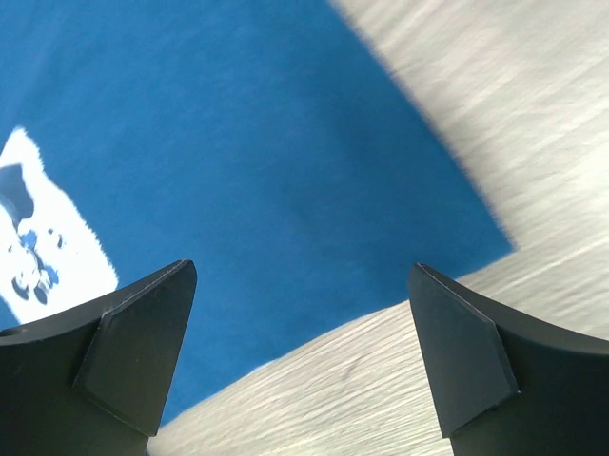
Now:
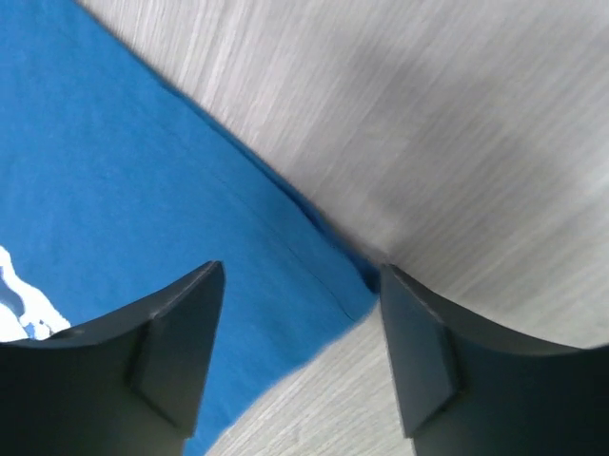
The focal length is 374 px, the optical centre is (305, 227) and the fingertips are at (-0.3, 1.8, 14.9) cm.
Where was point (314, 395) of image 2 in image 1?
[384, 335]
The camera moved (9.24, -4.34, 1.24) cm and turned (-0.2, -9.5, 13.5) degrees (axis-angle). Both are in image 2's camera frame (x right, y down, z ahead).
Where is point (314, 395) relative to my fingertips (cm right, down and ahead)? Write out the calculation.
Same point in image 1: (384, 335)
Lens distortion: small
Corrected for the turn = (384, 335) rotated by (0.2, 9.5, -13.5) degrees = (476, 310)
Disparity in x = 476 − 314 = 162 px
Pixels from centre = 476 − 305 = 171 px
Depth = (focal length × move right − pixels from centre × move ahead) ÷ disparity = (374 × 9.24 − 171 × 1.24) ÷ 162 = (3455.76 − 212.04) ÷ 162 = 3243.72 ÷ 162 = 20.0 cm
Right of the camera = (x − centre x) × depth ÷ focal length = (314 − 305) × 20.0 ÷ 374 = 0.5 cm
Down from the camera = (y − centre y) × depth ÷ focal length = (395 − 227) × 20.0 ÷ 374 = 9.0 cm
From the fingertips = (right, down, depth) − fingertips = (0.5, 9.0, 20.0) − (-0.3, 1.8, 14.9) = (0.8, 7.2, 5.1) cm
If I closed now, would that point be between the fingertips? no
